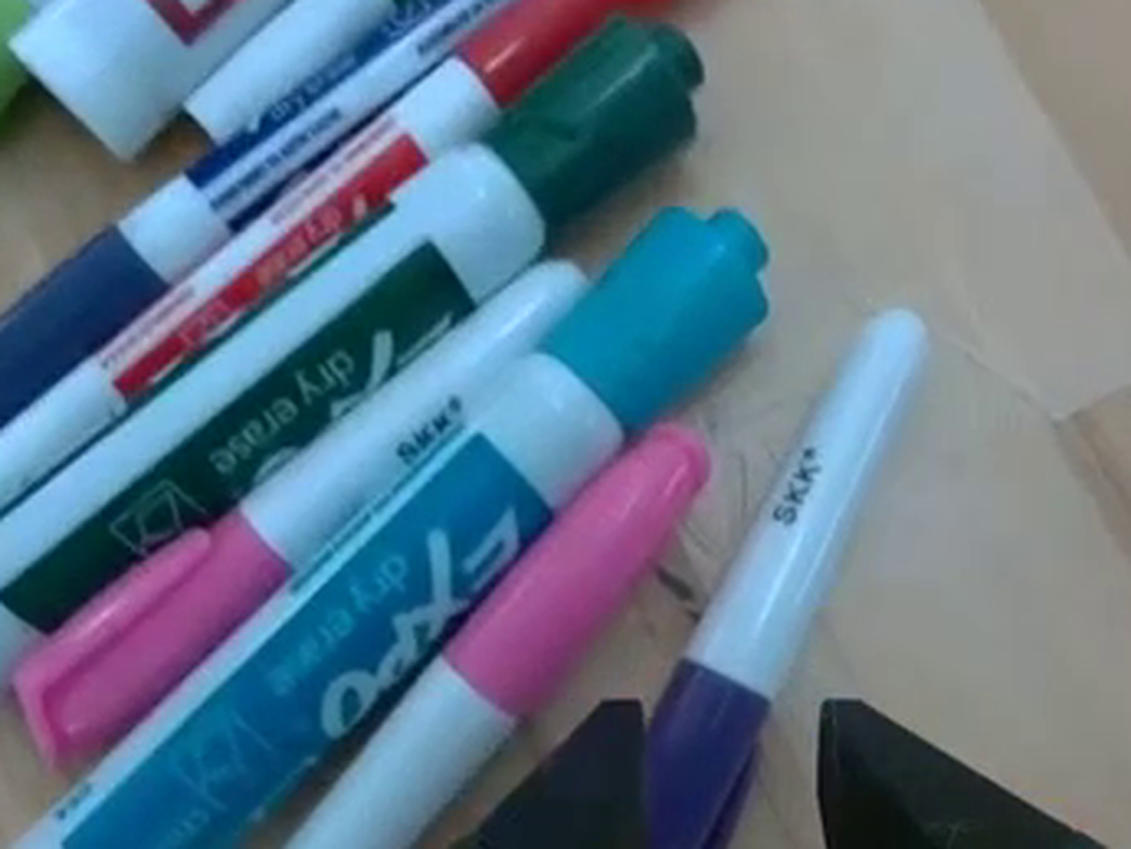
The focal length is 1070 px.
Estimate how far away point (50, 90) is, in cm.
13.5
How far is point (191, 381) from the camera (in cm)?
12.4
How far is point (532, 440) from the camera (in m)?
0.12
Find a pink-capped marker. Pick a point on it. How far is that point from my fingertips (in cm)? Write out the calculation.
Where the fingertips would meet: pixel (734, 732), depth ≈ 10.9 cm
Pink-capped marker: pixel (490, 680), depth ≈ 12.2 cm
Forward = object depth - fingertip depth = 12.2 - 10.9 = 1.3 cm
Right of the fingertips ≈ -2.7 cm
Down from the fingertips ≈ -0.4 cm
Total distance = √(forward² + right² + down²) = √(1.3² + (-2.7)² + (-0.4)²) = 3.0 cm
